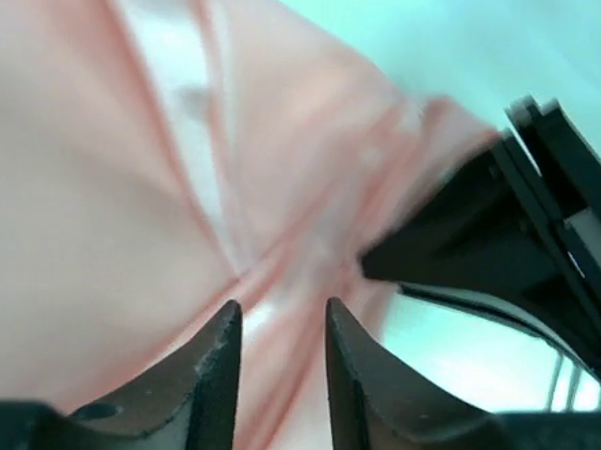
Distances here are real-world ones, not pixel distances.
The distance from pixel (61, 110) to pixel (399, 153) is 16.3 cm.
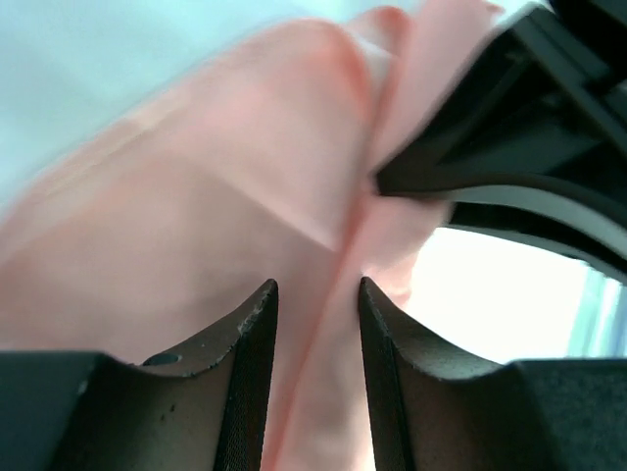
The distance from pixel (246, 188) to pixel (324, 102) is 5.4 cm.
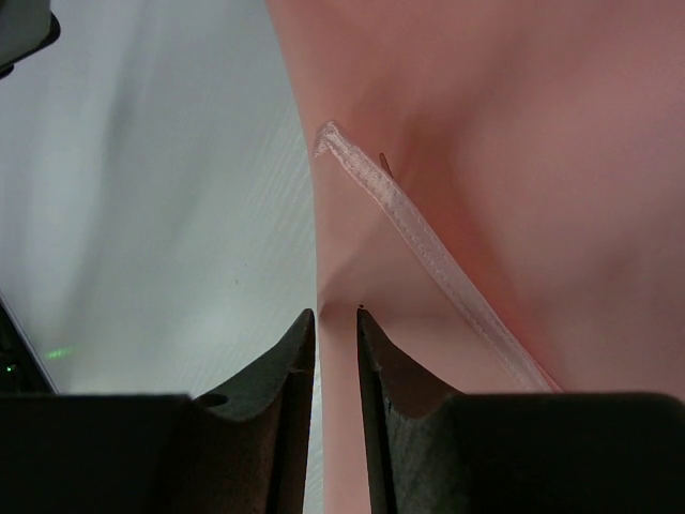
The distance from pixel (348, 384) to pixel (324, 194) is 7.9 cm.
